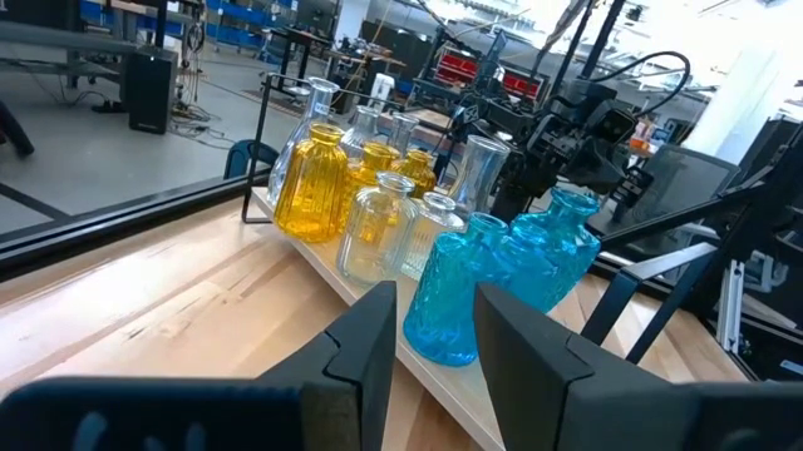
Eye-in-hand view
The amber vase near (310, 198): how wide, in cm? about 5.4 centimeters
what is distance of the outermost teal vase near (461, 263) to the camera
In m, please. about 0.287 meters
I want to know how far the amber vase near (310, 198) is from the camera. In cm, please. about 39.6 centimeters
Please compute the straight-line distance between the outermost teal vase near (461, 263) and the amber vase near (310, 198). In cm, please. about 17.9 centimeters
